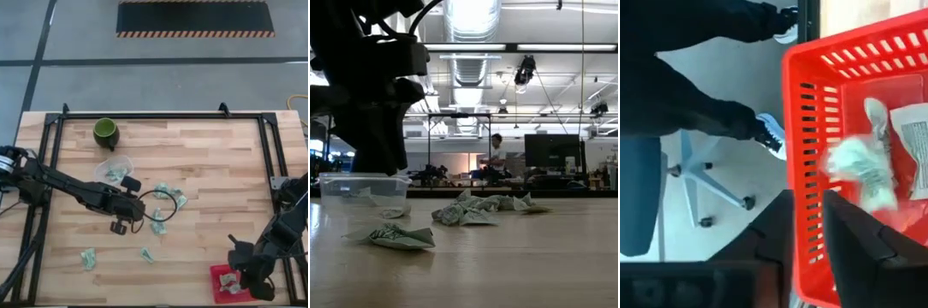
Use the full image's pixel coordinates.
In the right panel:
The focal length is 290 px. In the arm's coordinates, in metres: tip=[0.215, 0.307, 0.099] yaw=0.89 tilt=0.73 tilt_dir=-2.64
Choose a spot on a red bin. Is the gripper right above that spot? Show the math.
Red bin: pixel (797, 114)
Going straight down, the gripper lands at: (899, 173)
Gap right in the picture ≈ -0.047 m
Gap up in the picture ≈ 0.037 m
Picture right, in the arm's axes = (cos(yaw), sin(yaw)) = (cos(0.89), sin(0.89)) = (0.629, 0.777)
Picture up, in the arm's axes = (-sin(yaw), cos(yaw)) = (-0.777, 0.629)
Move = gap right × picture right + gap up × picture up = -0.047 × (0.629, 0.777) + 0.037 × (-0.777, 0.629) = (-0.058, -0.013) m
Goal = tip + move = (0.215, 0.307) + (-0.058, -0.013) = (0.157, 0.294) m
Length of the move = √((-0.058)² + (-0.013)²) = 0.059 m
Lined up (within 0.02 m)? 0.059 ≥ 0.02, so no
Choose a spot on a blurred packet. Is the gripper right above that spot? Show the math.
Blurred packet: pixel (859, 170)
Going straight down, the gripper lands at: (899, 173)
Gap right in the picture ≈ -0.023 m
Gap up in the picture ≈ 0.000 m
Picture right, in the arm's axes = (cos(yaw), sin(yaw)) = (cos(0.89), sin(0.89)) = (0.629, 0.777)
Picture up, in the arm's axes = (-sin(yaw), cos(yaw)) = (-0.777, 0.629)
Move = gap right × picture right + gap up × picture up = -0.023 × (0.629, 0.777) + 0.000 × (-0.777, 0.629) = (-0.014, -0.018) m
Goal = tip + move = (0.215, 0.307) + (-0.014, -0.018) = (0.201, 0.289) m
Length of the move = √((-0.014)² + (-0.018)²) = 0.023 m
Lined up (within 0.02 m)? 0.023 ≥ 0.02, so no
